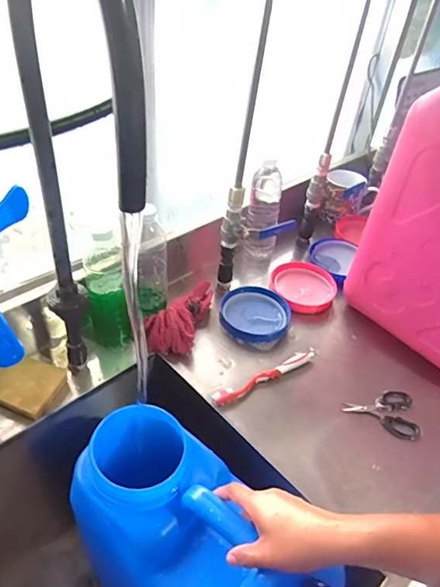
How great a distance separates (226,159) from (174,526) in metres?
0.743

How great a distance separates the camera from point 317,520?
410 mm

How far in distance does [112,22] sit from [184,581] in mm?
514

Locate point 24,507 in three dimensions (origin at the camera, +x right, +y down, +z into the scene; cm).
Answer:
(-33.6, 36.7, 74.2)

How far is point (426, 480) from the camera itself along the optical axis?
23.03 inches

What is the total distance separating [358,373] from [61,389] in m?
0.458

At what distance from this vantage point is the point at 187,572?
0.476m

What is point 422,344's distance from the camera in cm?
71.3

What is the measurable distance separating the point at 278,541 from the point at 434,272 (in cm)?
42.7

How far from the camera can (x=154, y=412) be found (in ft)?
1.804

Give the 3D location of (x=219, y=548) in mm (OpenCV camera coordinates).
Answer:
(-1, 287, 492)

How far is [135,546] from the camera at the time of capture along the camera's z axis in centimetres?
47.2

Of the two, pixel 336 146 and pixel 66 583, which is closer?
pixel 66 583

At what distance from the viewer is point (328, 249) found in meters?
0.935

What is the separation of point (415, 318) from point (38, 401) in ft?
1.855

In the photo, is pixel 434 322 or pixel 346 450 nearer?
pixel 346 450

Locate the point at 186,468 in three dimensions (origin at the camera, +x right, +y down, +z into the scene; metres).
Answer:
(-0.040, 0.210, 0.524)

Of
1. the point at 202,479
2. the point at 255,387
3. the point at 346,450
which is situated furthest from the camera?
the point at 255,387

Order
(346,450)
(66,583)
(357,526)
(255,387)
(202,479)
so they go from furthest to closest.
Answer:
(66,583), (255,387), (346,450), (202,479), (357,526)

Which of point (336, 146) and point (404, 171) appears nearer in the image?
point (404, 171)

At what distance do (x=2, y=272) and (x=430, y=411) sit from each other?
704 millimetres

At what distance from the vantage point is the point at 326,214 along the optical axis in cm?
103.3

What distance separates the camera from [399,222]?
0.665 m
